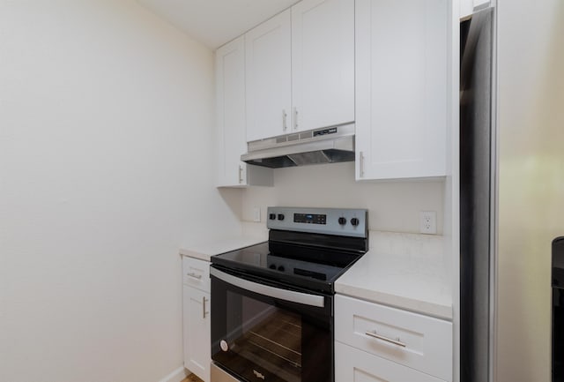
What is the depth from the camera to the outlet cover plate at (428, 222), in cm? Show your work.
Edge pixels: (428, 211), (428, 234)
Physical size across the view: about 12.9 cm
Apparent size = 234 - 211 = 23 px
Focal length: about 230 px
Distance = focal length * physical size / apparent size = 230 * 12.9 / 23 = 129.0 cm
